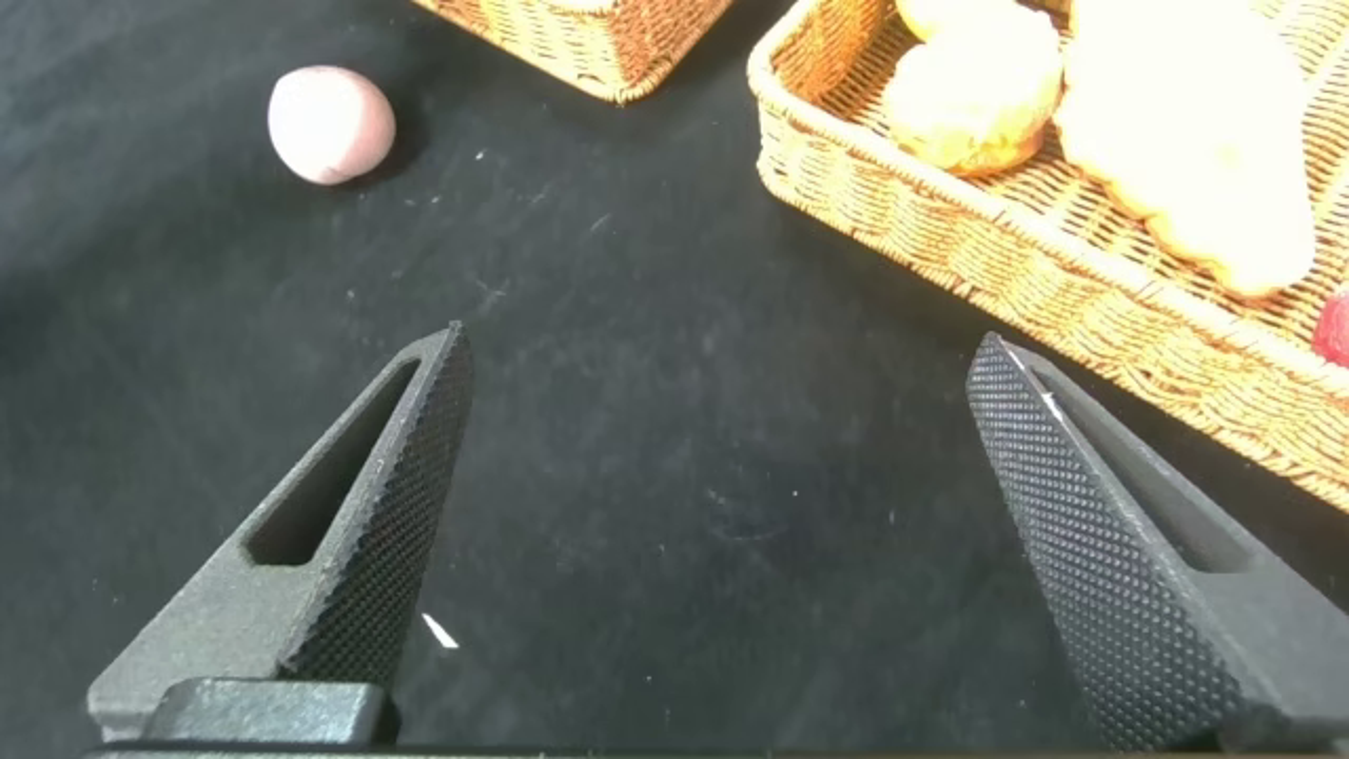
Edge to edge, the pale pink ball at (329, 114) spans 6.8cm.
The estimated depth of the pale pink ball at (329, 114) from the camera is 38.0cm.
